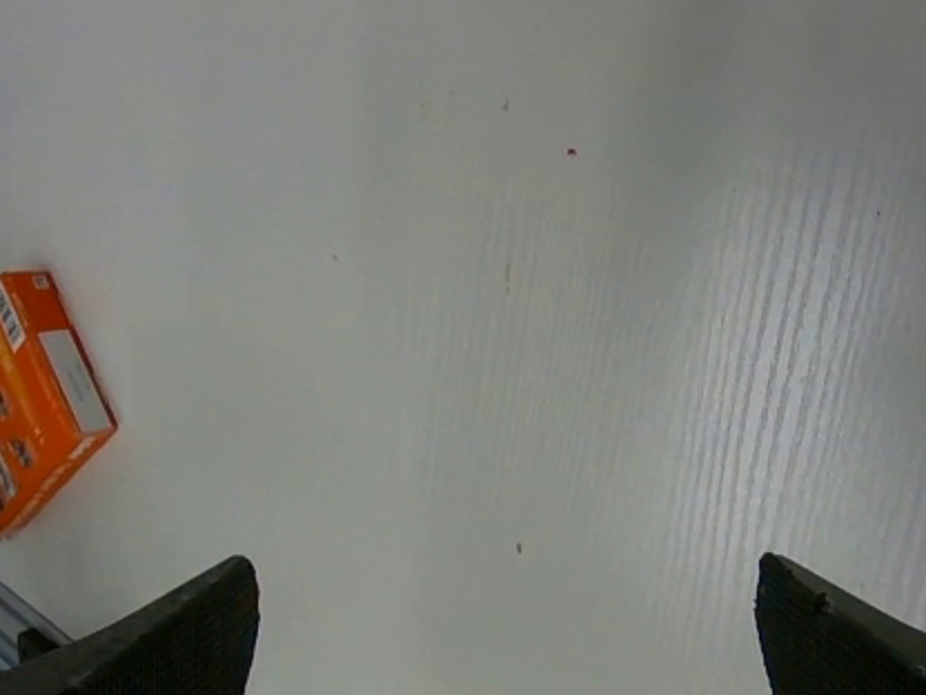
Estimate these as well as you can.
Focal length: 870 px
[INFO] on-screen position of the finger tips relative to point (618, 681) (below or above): above
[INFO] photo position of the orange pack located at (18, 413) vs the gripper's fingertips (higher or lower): higher
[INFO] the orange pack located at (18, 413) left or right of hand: left
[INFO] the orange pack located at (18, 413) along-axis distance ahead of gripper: 0.250 m
